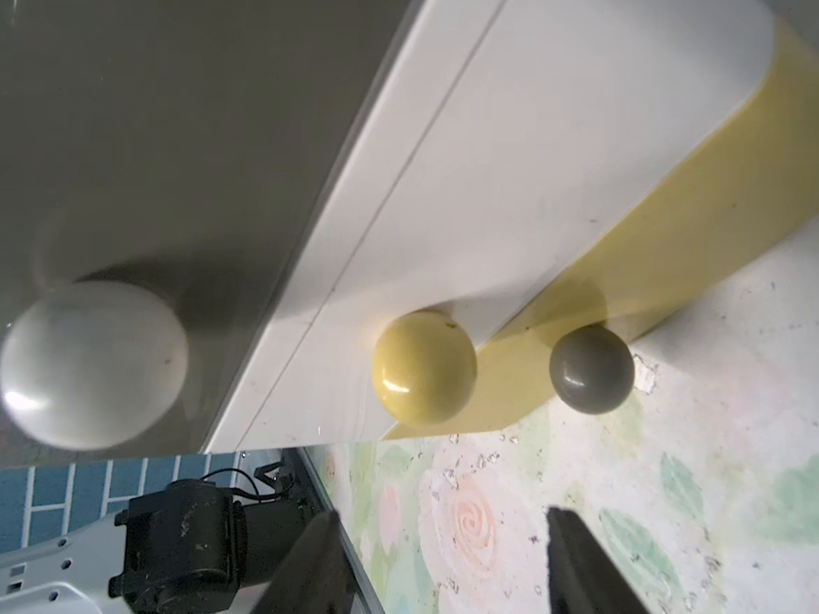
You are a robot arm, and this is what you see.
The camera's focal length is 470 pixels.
Question: If the yellow knob at pixel [423, 367] and the grey knob at pixel [590, 370] traded places, would the yellow knob at pixel [423, 367] then be on the right or left of the grey knob at pixel [590, 370] in the photo? Answer in JSON.
Answer: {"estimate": "right"}

Question: Turn the picture a quarter turn counterclockwise: would the yellow knob at pixel [423, 367] be below or above the grey knob at pixel [590, 370]? Answer in JSON.
Answer: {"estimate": "below"}

